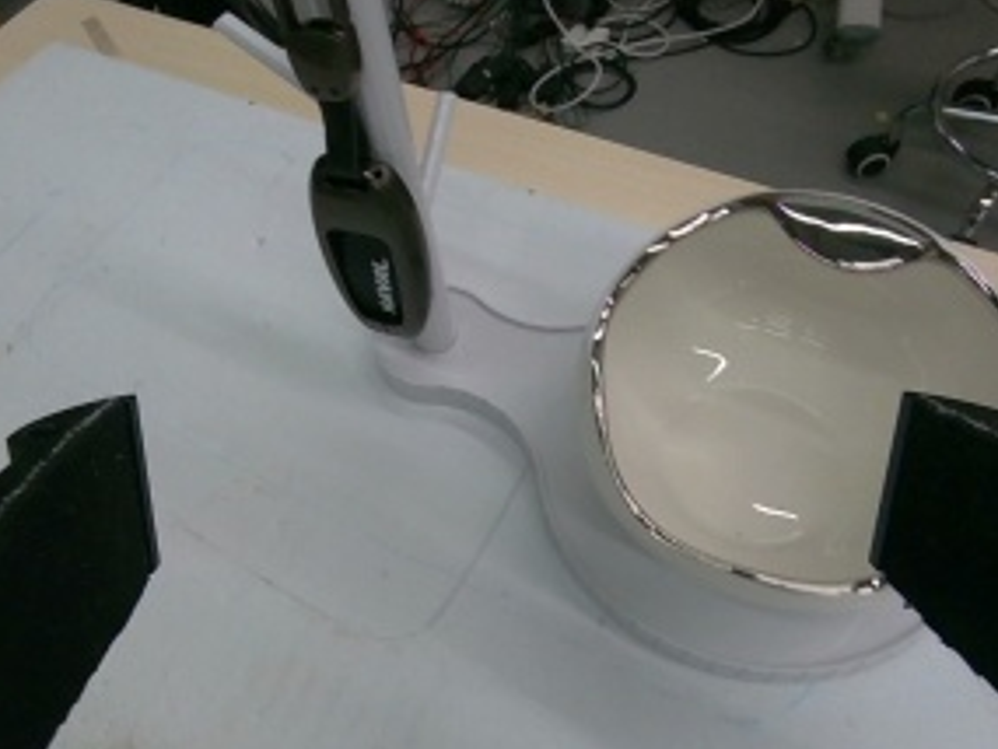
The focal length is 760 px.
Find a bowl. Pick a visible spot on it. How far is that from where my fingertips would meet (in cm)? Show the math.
Where the fingertips would meet: at (490, 435), depth ≈ 11.2 cm
Bowl: at (800, 309), depth ≈ 27.0 cm
Forward = object depth − fingertip depth = 27.0 − 11.2 = 15.8 cm
Right of the fingertips ≈ 12.3 cm
Down from the fingertips ≈ -3.5 cm
Total distance = √(forward² + right² + down²) = √(15.8² + 12.3² + (-3.5)²) = 20.3 cm
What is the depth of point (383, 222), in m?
0.254
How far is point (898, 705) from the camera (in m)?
0.262
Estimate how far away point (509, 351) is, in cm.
34.0
